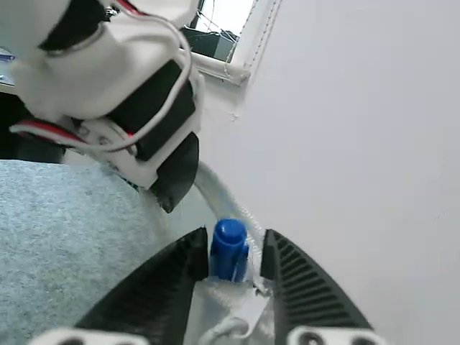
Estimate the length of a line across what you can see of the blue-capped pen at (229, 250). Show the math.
Actual span ~ 2.6 cm
Opposite edges: (229, 280), (231, 218)
Apparent span = sqrt((231 - 229)**2 + (280 - 218)**2) = 62 px
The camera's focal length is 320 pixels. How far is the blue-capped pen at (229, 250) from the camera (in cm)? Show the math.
Depth = focal length * actual span / apparent span = 320 * 2.6 / 62 = 13.4 cm
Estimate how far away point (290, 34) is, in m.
0.553
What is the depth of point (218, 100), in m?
0.675
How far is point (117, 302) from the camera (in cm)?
8.3
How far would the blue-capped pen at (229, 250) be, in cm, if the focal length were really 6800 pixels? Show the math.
Depth = focal length * actual span / apparent span = 6800 * 2.6 / 62 = 285.2 cm
